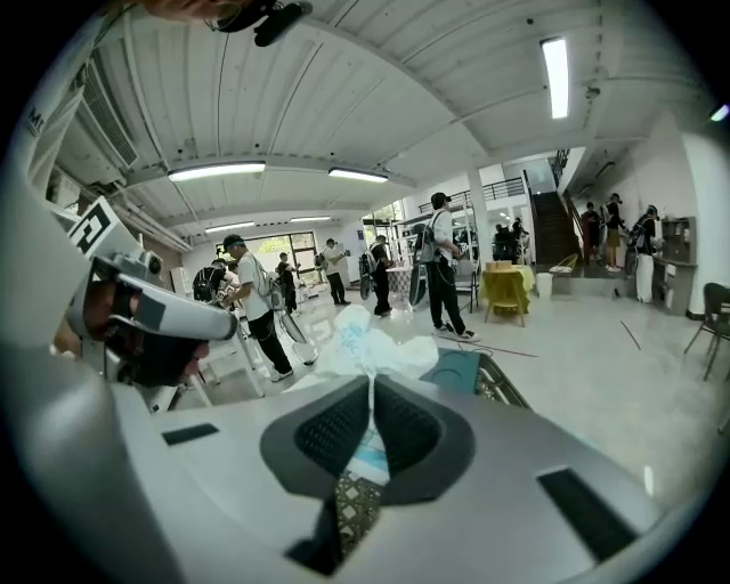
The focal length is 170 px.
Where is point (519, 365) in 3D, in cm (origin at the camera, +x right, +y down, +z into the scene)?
(132.0, 65.8, 115.8)

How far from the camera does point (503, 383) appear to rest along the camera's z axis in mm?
407

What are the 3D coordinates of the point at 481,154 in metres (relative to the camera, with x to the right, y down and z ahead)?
(2.310, -2.781, 2.607)

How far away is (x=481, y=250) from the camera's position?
10.605 ft

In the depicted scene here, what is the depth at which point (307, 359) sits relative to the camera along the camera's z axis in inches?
82.12

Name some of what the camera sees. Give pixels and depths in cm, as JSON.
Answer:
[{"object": "box", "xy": [459, 371], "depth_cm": 43.1}]

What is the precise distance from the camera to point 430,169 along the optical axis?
3407 millimetres

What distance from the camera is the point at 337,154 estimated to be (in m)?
2.498

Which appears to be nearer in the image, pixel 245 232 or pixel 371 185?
pixel 371 185

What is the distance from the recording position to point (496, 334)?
170.6cm

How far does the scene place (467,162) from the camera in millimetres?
2899

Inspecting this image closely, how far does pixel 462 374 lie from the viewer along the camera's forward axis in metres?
0.414

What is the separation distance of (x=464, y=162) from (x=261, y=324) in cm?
461.5

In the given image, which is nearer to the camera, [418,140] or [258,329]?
[258,329]

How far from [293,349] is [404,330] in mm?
1683

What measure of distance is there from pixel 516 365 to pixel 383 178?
3439mm

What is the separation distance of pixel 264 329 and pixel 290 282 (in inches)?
108.80

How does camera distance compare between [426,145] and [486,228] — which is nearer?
[426,145]
